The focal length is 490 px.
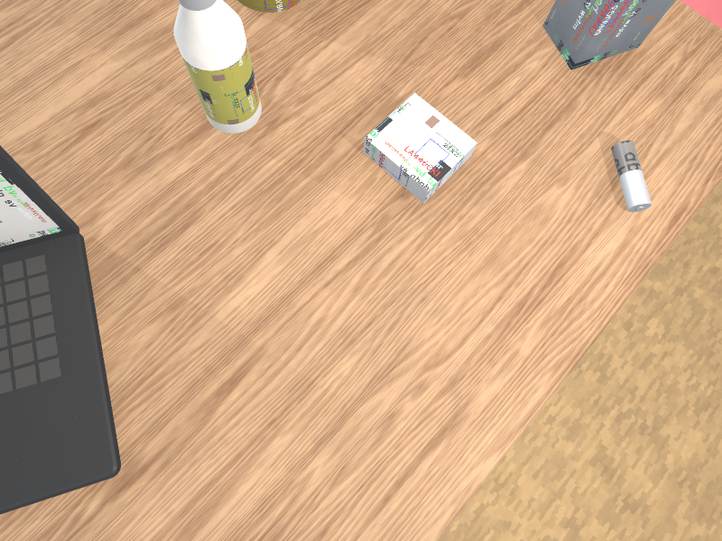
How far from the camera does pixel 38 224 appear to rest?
418mm

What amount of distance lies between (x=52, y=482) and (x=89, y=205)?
24.3cm

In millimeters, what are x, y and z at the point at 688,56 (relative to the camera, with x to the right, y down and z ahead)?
(371, -243, 556)

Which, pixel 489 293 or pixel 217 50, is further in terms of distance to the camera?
pixel 489 293

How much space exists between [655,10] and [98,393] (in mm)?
637

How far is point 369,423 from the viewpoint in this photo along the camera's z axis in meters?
0.416

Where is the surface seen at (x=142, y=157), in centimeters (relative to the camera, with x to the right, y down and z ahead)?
(-21.6, -11.2, 48.3)

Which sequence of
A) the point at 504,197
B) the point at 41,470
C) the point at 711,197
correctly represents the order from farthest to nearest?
1. the point at 711,197
2. the point at 504,197
3. the point at 41,470

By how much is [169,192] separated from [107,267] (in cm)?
8.9

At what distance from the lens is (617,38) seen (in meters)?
0.518

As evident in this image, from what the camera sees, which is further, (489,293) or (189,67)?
(489,293)

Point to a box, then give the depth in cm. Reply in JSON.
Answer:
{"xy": [419, 147], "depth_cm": 47.0}

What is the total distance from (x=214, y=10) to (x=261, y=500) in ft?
1.267

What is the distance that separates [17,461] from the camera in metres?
0.383

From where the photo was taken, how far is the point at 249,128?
498 millimetres

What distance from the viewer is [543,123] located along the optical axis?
519 millimetres

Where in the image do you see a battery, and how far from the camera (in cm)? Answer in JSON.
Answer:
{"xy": [631, 176], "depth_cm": 48.2}

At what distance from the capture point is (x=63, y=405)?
397 millimetres

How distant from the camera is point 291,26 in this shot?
0.541 m
